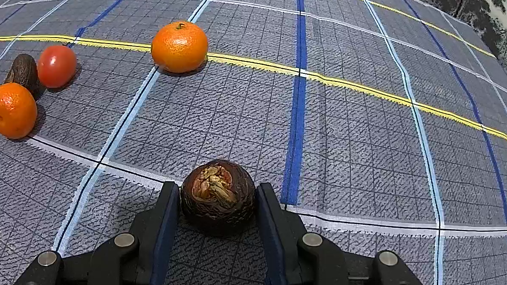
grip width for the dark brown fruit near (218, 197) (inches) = 1.3
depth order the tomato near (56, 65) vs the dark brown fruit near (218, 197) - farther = tomato
